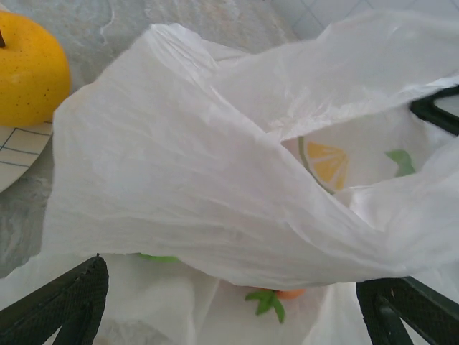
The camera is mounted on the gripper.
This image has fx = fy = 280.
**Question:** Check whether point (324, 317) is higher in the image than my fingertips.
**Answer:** nope

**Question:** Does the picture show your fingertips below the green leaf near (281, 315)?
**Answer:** nope

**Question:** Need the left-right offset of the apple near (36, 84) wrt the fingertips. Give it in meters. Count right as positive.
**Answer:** -0.133

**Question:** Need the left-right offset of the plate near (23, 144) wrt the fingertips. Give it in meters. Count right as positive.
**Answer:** -0.166

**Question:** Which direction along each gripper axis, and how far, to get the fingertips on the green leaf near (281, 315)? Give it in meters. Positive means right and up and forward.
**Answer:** [+0.051, -0.180, +0.112]

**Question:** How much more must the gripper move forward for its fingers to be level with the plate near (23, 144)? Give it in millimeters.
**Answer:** 137

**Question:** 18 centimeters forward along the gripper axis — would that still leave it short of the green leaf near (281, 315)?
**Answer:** nope

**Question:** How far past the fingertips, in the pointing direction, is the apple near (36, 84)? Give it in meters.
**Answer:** 0.125

